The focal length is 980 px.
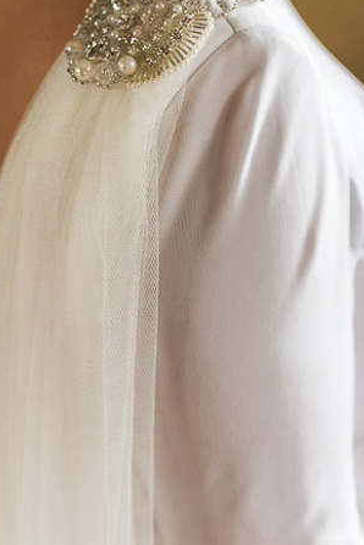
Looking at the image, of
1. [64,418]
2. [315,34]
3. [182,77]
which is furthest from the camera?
[315,34]

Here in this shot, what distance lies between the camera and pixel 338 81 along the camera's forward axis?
68 centimetres

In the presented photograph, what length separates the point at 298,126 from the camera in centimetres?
52

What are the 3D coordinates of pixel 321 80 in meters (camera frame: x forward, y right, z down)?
(0.59, 0.09, -0.12)

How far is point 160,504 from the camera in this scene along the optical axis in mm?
607

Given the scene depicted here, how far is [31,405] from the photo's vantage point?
63 centimetres

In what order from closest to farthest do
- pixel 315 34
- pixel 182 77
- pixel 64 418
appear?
1. pixel 182 77
2. pixel 64 418
3. pixel 315 34

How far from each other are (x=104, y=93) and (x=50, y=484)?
253mm

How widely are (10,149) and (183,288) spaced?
6.3 inches

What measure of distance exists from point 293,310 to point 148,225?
0.30 feet

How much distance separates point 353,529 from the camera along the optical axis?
23.2 inches

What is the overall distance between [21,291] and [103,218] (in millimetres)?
97

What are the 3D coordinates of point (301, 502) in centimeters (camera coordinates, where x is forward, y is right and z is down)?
(56, 7, 13)

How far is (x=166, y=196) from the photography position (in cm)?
54

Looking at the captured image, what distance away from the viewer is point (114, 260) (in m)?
0.57

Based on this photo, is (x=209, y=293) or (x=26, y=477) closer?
(x=209, y=293)

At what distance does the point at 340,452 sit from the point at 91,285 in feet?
0.57

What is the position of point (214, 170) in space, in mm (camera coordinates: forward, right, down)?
(535, 18, -56)

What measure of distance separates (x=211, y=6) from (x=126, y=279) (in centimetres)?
16

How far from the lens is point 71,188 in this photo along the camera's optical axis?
0.58 m

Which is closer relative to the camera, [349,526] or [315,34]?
[349,526]

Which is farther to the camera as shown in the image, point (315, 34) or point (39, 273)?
point (315, 34)

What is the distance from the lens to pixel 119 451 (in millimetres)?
587
